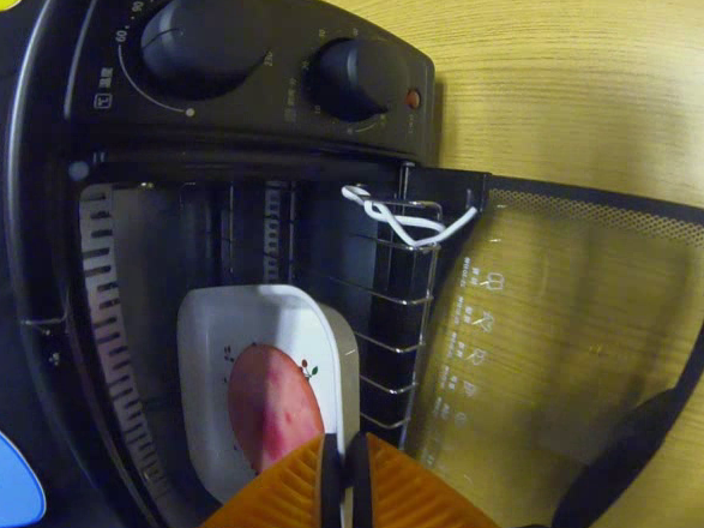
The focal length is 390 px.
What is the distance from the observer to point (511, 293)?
7.18 inches

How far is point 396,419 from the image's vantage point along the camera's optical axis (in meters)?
0.19

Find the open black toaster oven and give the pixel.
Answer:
(244, 196)

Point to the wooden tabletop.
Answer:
(651,52)

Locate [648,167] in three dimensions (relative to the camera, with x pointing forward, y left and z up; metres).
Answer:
(0.131, -0.135, 0.052)

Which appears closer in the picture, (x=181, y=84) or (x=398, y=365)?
(x=181, y=84)

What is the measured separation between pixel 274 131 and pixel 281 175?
0.02m

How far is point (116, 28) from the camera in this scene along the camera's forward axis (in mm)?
76

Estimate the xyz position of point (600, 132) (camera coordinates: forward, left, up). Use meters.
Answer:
(0.146, -0.118, 0.073)

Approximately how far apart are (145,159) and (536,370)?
0.20 metres

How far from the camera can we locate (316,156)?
0.15 meters

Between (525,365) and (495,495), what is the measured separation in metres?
0.10

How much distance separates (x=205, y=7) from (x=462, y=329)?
20.3 centimetres

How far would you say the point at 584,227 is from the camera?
15.6cm

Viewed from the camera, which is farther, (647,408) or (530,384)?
(530,384)

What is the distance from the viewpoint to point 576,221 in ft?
0.52

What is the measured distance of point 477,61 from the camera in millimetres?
184

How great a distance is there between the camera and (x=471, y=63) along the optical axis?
18.6 centimetres

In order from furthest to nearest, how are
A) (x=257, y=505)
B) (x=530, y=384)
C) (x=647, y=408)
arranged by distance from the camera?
1. (x=530, y=384)
2. (x=647, y=408)
3. (x=257, y=505)
